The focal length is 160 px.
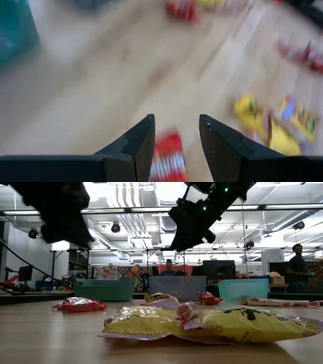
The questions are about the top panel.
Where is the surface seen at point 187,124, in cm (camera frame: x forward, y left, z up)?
(25.2, -3.7, -4.8)

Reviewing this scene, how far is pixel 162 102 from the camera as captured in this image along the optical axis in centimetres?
25.6

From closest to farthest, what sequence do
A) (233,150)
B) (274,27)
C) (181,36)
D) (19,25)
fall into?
(233,150) → (19,25) → (181,36) → (274,27)

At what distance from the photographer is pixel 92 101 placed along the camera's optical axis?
0.229 meters

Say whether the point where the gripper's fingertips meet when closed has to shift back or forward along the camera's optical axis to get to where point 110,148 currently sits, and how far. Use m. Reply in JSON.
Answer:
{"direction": "back", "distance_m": 0.047}

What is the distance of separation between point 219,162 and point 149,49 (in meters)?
0.246

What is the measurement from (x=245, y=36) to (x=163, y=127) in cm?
30.1

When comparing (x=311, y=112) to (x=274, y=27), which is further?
(x=274, y=27)

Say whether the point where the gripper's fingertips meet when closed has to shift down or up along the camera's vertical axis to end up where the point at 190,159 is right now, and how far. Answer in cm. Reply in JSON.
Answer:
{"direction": "down", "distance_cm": 7.6}

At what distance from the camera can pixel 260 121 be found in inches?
10.32

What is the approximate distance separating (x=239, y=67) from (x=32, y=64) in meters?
0.356

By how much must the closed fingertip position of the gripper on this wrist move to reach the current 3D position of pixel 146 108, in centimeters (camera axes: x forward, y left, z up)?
(13.6, 3.5, -0.4)

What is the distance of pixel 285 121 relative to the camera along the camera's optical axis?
0.914 ft

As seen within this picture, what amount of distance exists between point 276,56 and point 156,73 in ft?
0.984

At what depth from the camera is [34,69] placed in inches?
8.88

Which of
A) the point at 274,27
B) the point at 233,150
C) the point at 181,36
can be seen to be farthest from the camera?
the point at 274,27

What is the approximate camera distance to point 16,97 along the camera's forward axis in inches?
8.11

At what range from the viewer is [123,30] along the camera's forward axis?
295mm

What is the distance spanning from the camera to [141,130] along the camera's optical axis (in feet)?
0.261

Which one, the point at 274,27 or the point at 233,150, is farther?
the point at 274,27

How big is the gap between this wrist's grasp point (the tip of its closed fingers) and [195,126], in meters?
0.153

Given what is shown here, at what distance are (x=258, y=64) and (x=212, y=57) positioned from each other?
112 millimetres

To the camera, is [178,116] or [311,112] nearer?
[178,116]

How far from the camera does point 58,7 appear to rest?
278 millimetres

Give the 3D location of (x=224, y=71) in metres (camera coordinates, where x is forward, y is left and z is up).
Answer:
(0.316, -0.119, 0.040)

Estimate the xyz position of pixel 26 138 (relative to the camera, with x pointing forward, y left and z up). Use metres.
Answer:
(0.191, 0.162, -0.055)
